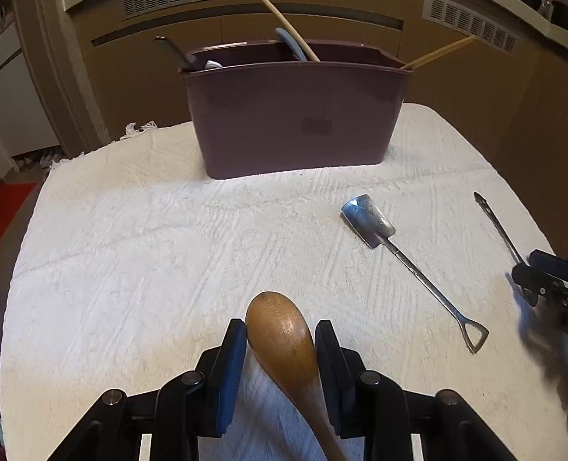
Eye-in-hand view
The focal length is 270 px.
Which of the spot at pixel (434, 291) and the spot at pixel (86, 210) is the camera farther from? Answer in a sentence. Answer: The spot at pixel (86, 210) is further.
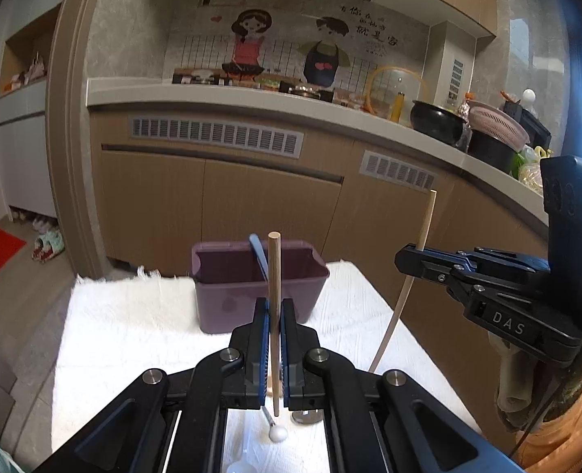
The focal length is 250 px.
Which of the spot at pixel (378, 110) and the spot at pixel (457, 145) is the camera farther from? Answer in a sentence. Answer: The spot at pixel (378, 110) is further.
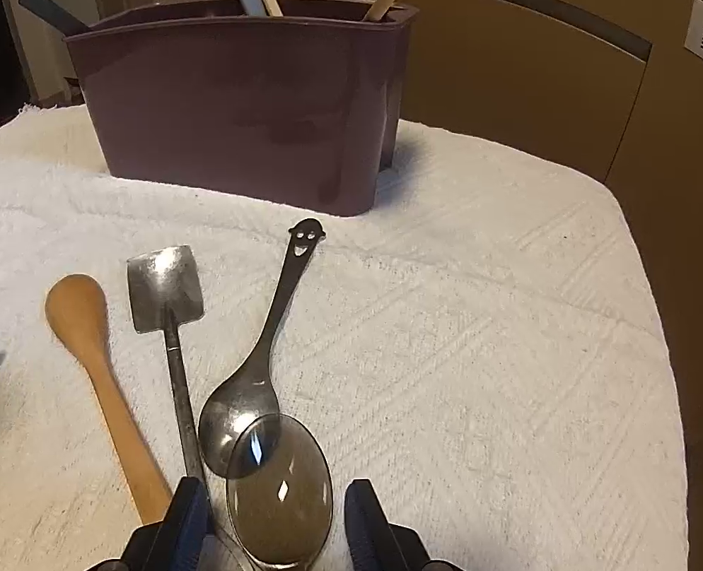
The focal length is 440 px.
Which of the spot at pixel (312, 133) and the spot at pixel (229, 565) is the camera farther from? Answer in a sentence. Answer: The spot at pixel (312, 133) is further.
